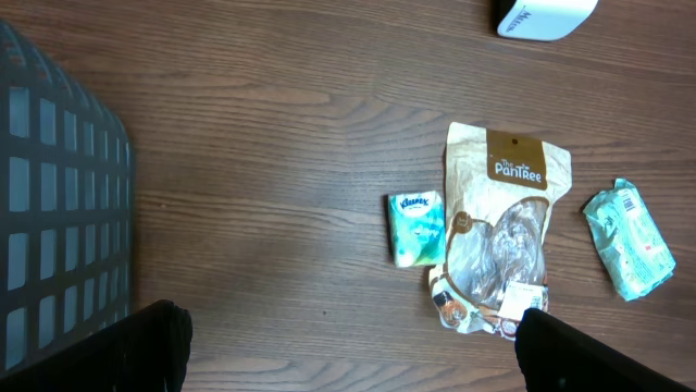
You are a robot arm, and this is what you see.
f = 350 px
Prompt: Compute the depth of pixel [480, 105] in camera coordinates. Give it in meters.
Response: 0.408 m

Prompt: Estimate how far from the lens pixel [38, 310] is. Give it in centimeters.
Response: 18.5 cm

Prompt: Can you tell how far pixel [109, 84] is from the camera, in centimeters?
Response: 35.2 cm

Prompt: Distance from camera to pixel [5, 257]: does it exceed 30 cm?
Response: no

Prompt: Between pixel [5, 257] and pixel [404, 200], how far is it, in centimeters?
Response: 29.6 cm

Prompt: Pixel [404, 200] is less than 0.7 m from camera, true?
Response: yes

